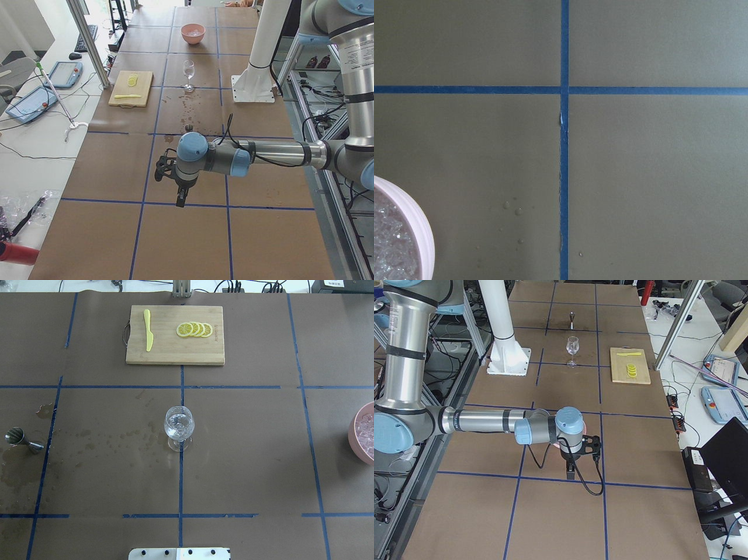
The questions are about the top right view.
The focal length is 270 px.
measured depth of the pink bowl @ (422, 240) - 10 in.
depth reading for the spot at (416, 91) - 14 in.
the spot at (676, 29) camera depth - 14 in.
